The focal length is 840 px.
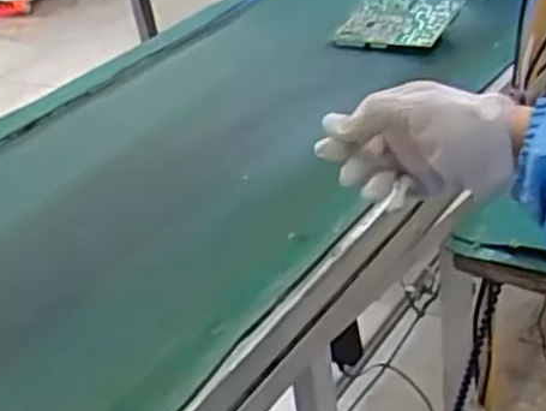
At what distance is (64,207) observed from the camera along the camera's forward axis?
2.464ft

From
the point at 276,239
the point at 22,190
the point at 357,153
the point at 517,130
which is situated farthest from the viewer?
the point at 22,190

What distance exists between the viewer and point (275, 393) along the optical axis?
0.581 meters

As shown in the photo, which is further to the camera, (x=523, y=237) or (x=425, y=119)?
(x=523, y=237)

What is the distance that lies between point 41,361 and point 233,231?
0.181m

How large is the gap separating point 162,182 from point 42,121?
0.711 ft

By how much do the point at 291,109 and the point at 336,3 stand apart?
0.492m

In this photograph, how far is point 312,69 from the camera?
37.54 inches

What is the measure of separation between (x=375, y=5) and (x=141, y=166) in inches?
15.44

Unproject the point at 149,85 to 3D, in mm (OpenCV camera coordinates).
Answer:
(-139, -134, 951)

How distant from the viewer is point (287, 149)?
80.4 cm

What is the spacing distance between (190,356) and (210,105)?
395 millimetres

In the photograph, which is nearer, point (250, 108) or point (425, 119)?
point (425, 119)

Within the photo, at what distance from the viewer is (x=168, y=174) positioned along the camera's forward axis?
0.774m

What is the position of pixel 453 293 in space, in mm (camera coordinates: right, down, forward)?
(182, 90, 839)

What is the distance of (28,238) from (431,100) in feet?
1.199

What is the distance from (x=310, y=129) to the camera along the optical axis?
83.7 centimetres

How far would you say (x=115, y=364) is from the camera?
54.4 cm

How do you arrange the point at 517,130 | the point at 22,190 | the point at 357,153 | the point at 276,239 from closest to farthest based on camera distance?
the point at 517,130, the point at 357,153, the point at 276,239, the point at 22,190

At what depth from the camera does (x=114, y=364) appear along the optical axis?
544 mm

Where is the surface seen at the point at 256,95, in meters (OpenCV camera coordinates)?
(-0.018, -0.117, 0.895)

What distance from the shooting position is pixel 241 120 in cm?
84.1

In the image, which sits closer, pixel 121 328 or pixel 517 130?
pixel 517 130
